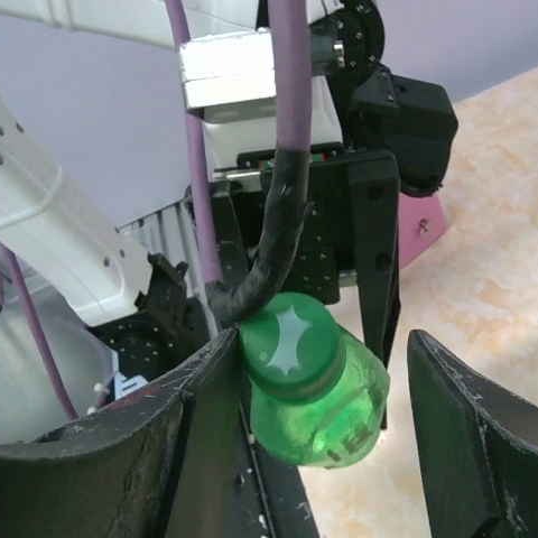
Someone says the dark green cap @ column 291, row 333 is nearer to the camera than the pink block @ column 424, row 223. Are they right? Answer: Yes
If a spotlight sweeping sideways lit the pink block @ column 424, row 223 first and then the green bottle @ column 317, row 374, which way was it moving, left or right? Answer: Left
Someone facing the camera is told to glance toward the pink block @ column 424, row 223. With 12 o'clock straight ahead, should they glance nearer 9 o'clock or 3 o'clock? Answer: 9 o'clock
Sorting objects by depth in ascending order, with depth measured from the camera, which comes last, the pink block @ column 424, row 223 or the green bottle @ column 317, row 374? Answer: The pink block
